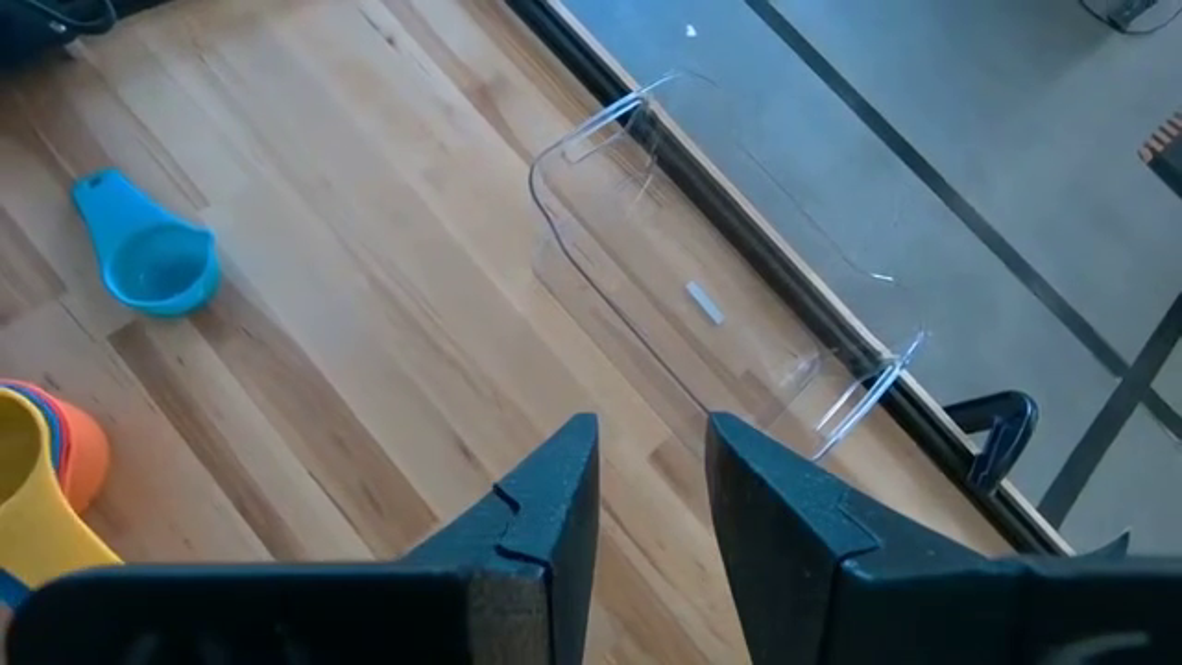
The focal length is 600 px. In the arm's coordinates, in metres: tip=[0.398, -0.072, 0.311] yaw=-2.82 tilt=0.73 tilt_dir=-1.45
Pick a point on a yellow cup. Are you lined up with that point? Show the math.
Yellow cup: at (50, 545)
Spot straight below the gripper: (533, 524)
Gap right in the image ≈ -0.243 m
Gap up in the image ≈ -0.019 m
Image right, in the arm's axes = (cos(yaw), sin(yaw)) = (cos(-2.82), sin(-2.82)) = (-0.949, -0.316)
Image up, in the arm's axes = (-sin(yaw), cos(yaw)) = (0.316, -0.949)
Move = gap right × image right + gap up × image up = -0.243 × (-0.949, -0.316) + (-0.019) × (0.316, -0.949) = (0.225, 0.095) m
New position = tip + move = (0.398, -0.072) + (0.225, 0.095) = (0.623, 0.023) m
Length of the move = √(0.225² + 0.095²) = 0.244 m
Lined up (within 0.02 m)? 0.244 ≥ 0.02, so no
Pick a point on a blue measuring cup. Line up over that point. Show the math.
Blue measuring cup: at (154, 250)
Spot straight below the gripper: (533, 524)
Gap right in the image ≈ -0.261 m
Gap up in the image ≈ 0.166 m
Image right, in the arm's axes = (cos(yaw), sin(yaw)) = (cos(-2.82), sin(-2.82)) = (-0.949, -0.316)
Image up, in the arm's axes = (-sin(yaw), cos(yaw)) = (0.316, -0.949)
Move = gap right × image right + gap up × image up = -0.261 × (-0.949, -0.316) + 0.166 × (0.316, -0.949) = (0.300, -0.075) m
New position = tip + move = (0.398, -0.072) + (0.300, -0.075) = (0.698, -0.147) m
Length of the move = √(0.300² + (-0.075)²) = 0.309 m
Lined up before the move (within 0.02 m)? 0.309 ≥ 0.02, so no
